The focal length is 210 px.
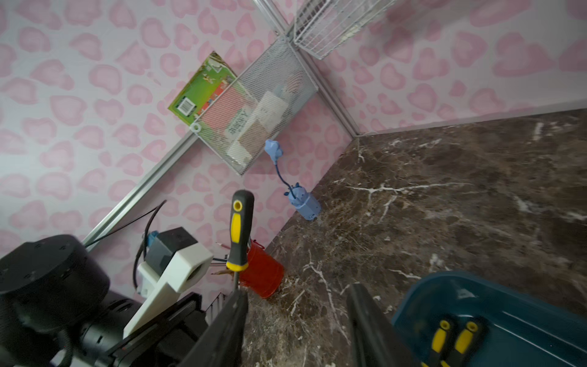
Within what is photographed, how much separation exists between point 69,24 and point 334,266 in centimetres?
82.5

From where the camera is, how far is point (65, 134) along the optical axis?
20.59 inches

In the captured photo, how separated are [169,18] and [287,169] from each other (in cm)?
52.8

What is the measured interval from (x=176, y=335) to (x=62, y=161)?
630 mm

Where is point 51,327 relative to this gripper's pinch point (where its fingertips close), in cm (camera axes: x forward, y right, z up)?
(7.4, -19.9, -6.0)

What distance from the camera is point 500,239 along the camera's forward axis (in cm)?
26.4

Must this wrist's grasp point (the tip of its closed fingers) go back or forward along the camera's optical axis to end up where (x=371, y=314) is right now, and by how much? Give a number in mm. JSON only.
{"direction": "back", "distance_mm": 24}

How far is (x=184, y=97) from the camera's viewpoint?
544mm

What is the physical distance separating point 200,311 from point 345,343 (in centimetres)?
22.9

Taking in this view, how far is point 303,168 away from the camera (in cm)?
76.0

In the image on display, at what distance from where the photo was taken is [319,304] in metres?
0.395

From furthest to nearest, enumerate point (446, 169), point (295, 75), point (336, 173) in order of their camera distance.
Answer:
point (336, 173)
point (295, 75)
point (446, 169)

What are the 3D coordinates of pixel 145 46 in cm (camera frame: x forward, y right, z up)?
(55.6, -39.6, 35.0)

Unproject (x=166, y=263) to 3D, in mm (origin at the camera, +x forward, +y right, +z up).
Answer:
(171, -104, -61)

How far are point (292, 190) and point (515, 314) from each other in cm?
45.3

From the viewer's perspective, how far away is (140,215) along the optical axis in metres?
0.603

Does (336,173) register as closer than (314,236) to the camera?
No

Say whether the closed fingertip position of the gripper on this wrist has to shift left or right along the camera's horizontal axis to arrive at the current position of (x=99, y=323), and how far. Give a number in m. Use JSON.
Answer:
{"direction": "left", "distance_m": 0.173}

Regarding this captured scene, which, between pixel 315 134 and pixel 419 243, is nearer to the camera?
pixel 419 243

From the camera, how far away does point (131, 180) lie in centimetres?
58.4

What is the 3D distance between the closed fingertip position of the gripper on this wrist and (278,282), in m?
0.462

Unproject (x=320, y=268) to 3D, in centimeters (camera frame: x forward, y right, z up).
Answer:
(45.6, 6.6, -17.5)

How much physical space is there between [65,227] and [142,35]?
0.522 meters

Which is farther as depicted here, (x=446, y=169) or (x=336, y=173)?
(x=336, y=173)

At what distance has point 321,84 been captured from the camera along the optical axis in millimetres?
713

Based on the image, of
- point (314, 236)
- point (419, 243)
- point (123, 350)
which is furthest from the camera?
point (314, 236)

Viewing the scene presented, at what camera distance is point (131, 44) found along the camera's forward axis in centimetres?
54.6
